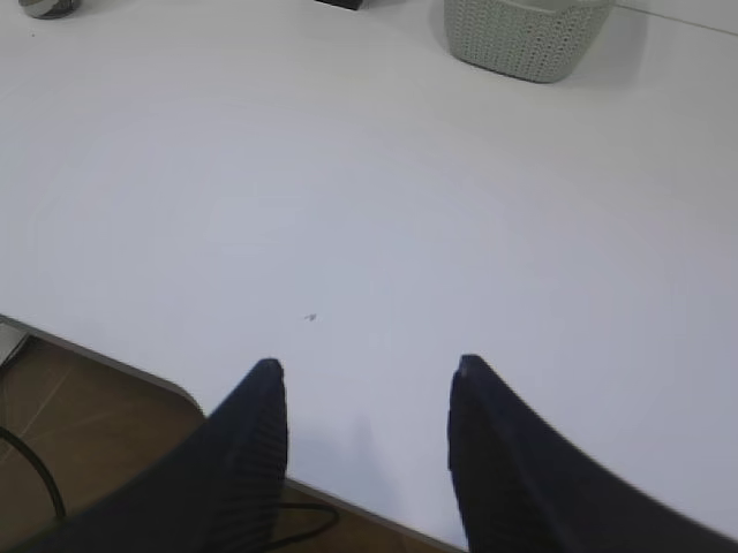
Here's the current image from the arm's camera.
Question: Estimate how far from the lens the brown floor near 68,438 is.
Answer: ~104.7 centimetres

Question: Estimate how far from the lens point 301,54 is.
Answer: ~54.4 centimetres

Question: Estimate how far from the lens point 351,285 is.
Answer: ~39.0 centimetres

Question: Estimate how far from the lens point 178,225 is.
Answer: ~41.2 centimetres

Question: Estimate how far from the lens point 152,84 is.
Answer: ~50.4 centimetres

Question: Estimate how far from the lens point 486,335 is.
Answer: ~37.1 centimetres

